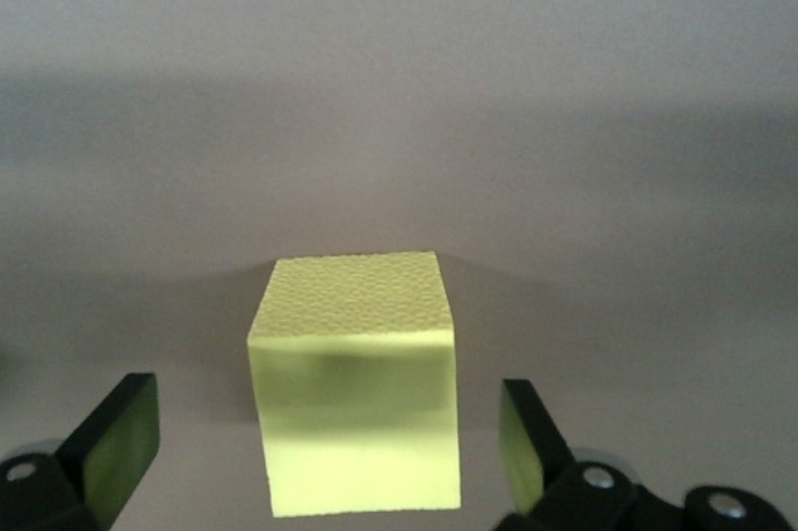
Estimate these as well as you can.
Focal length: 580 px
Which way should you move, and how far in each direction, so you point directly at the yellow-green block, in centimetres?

0.8 cm right and 0.8 cm up should do it.

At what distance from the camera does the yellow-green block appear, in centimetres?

I'd say 16.5 cm.

